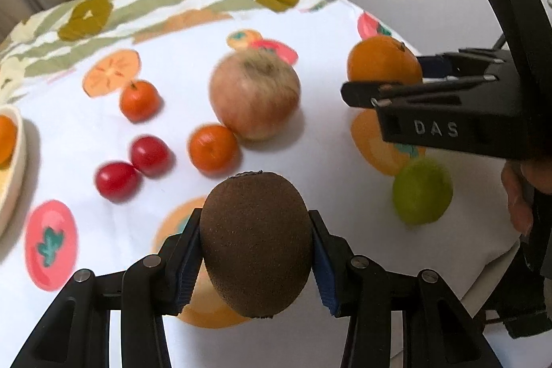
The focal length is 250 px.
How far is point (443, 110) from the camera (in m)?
0.08
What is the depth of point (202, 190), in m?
0.18
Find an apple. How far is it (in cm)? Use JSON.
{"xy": [255, 95], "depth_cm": 15.6}
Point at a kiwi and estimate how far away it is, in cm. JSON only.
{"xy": [256, 246], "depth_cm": 8.4}
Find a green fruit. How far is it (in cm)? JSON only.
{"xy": [422, 192], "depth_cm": 14.2}
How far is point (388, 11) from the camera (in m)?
0.65
